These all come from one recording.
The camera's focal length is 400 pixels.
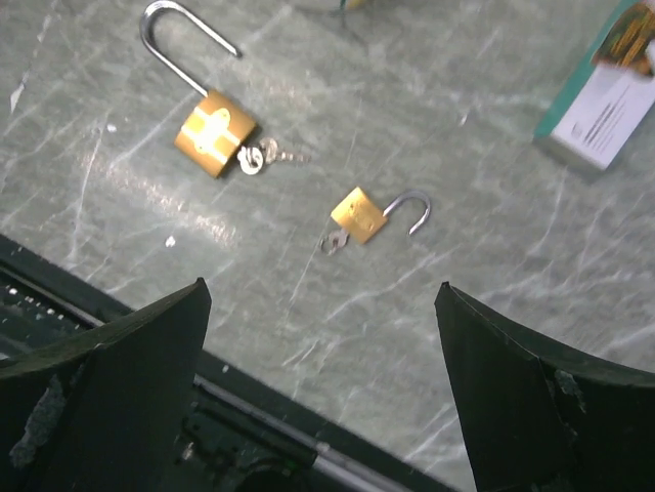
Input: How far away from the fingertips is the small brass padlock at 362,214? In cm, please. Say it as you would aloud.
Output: Eighteen centimetres.
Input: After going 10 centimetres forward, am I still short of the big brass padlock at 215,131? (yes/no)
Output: Yes.
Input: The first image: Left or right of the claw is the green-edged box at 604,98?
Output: Right.
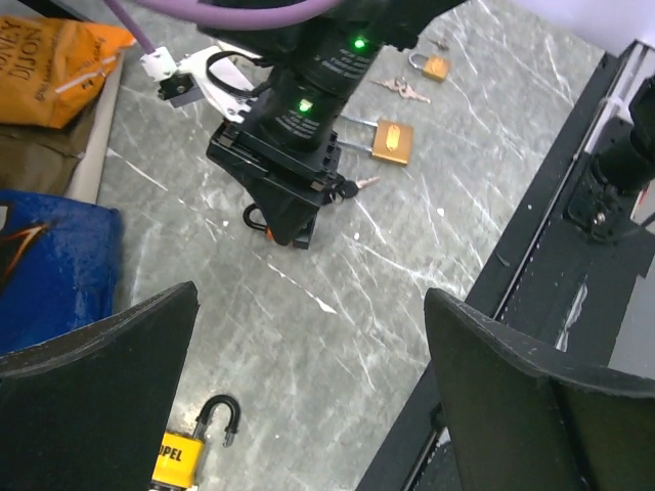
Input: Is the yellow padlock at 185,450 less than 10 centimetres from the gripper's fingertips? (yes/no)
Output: No.
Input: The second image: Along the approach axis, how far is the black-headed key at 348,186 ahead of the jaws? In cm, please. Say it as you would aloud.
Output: Twenty-seven centimetres.
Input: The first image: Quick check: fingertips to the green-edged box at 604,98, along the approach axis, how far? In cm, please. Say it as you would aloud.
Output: Seventeen centimetres.
